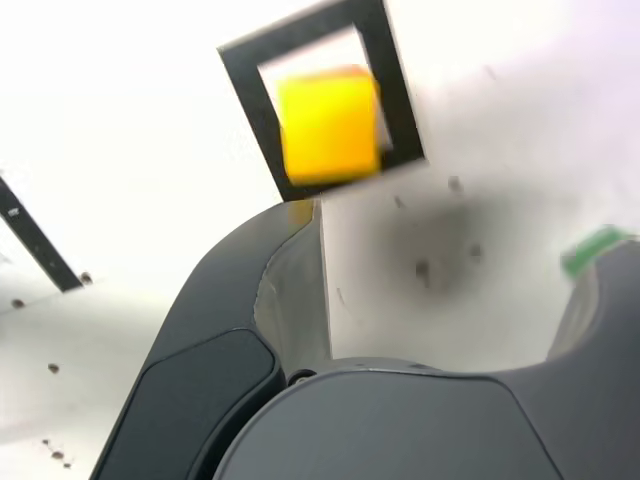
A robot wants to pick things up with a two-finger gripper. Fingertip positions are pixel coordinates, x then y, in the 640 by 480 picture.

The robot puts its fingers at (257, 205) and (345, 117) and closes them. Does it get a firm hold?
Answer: No

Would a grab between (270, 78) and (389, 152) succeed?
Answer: Yes

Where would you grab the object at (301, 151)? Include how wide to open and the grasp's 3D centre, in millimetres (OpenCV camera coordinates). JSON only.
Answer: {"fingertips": [[268, 126], [389, 118]], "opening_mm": 69, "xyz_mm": [7, -67, 221]}

